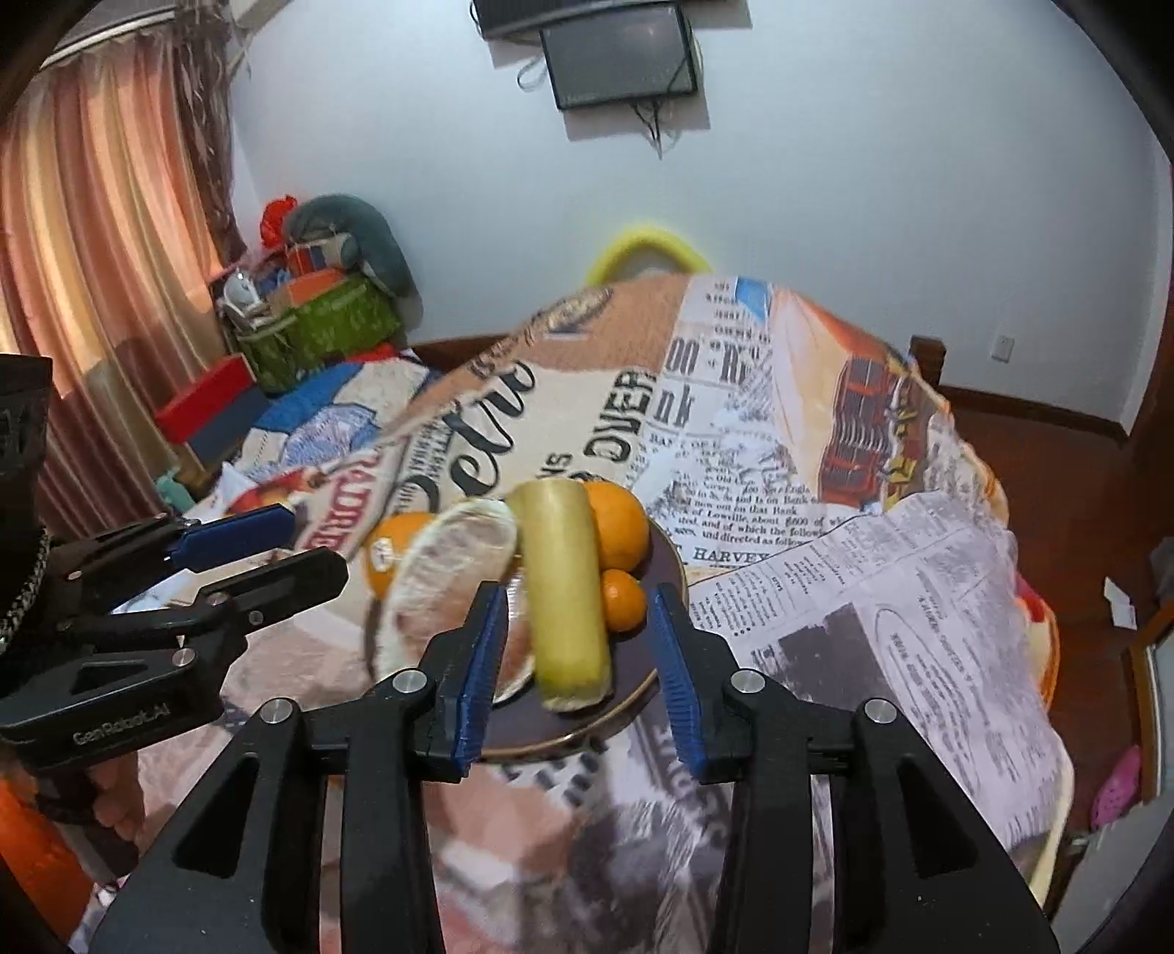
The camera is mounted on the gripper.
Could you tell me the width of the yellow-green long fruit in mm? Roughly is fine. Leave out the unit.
35

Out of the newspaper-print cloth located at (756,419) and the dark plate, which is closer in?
dark plate

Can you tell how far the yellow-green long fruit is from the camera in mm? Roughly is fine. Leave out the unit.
218

